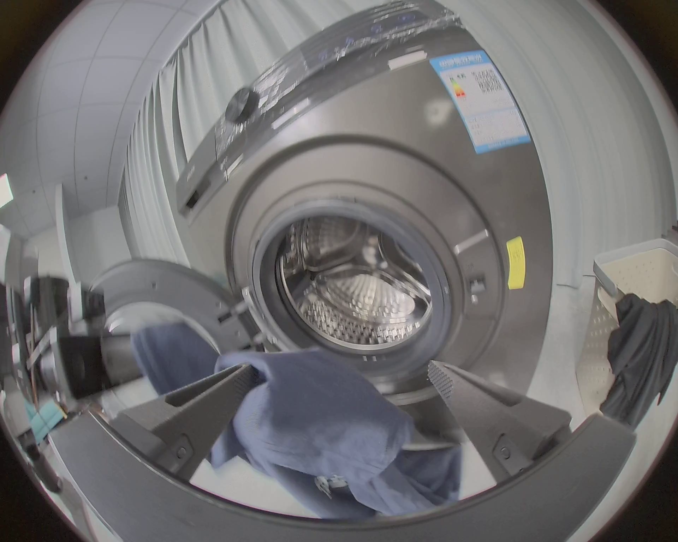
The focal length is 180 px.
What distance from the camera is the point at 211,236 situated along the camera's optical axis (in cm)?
31.9

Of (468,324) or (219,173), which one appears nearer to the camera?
(468,324)

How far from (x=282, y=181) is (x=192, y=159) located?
246 millimetres

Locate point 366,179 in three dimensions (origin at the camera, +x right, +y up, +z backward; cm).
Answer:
(2.9, 10.0, -18.9)

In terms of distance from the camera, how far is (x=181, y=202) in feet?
1.023

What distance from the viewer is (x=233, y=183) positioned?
9.72 inches

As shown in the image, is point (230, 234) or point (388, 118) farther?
point (230, 234)

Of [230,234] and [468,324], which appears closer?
[468,324]

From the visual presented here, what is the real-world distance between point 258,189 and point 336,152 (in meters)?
0.132

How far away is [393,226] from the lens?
0.191 m

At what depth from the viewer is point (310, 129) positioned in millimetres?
178

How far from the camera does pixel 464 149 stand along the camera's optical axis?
0.133 meters

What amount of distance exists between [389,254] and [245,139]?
41.8 centimetres

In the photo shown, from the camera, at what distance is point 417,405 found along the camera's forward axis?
27.6 centimetres

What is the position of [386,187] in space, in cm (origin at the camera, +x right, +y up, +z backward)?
(5.0, 8.9, -18.5)

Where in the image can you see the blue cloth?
(319, 416)

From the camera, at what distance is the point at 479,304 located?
184mm

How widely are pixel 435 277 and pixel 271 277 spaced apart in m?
0.281
